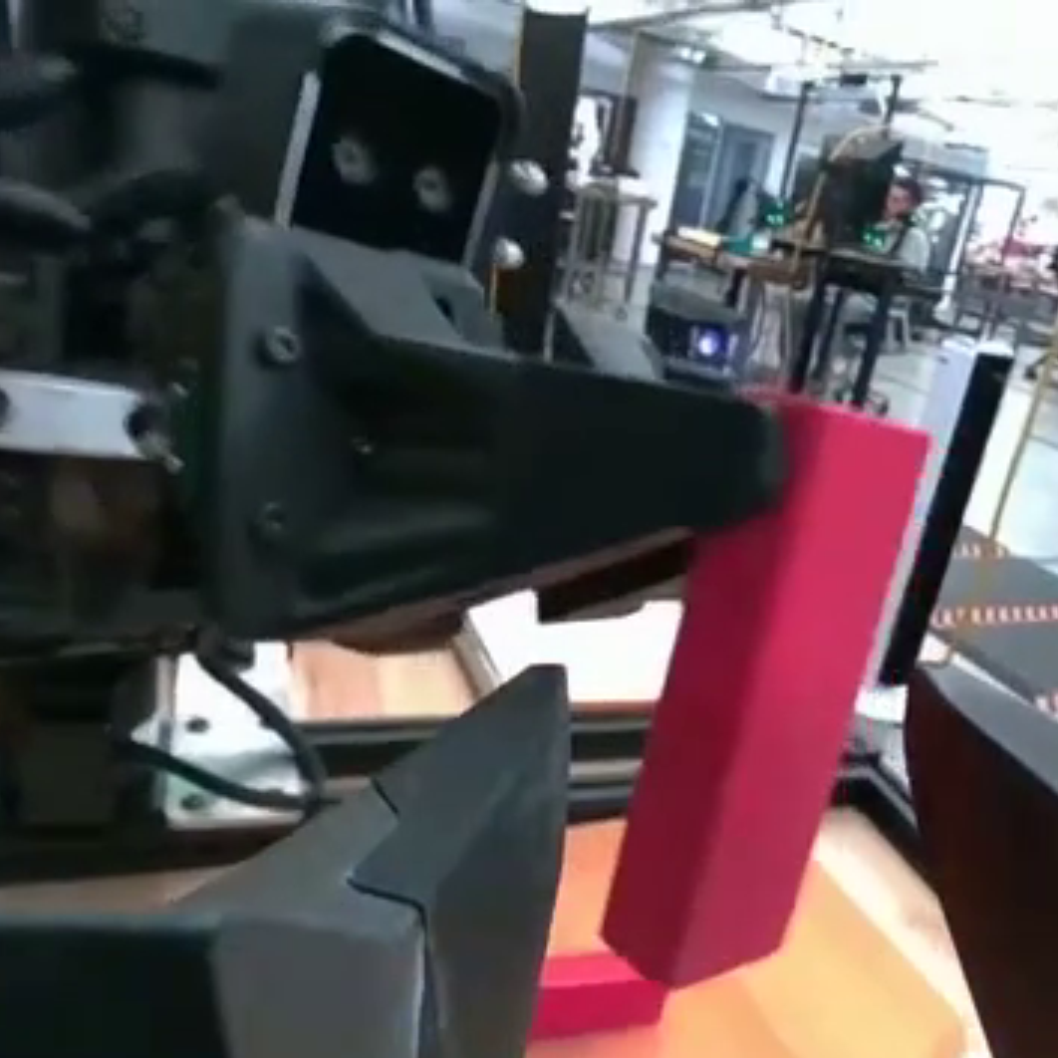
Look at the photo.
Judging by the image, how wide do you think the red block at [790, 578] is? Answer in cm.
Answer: 2.6
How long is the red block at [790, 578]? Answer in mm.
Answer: 77
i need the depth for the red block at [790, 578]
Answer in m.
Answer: 0.119
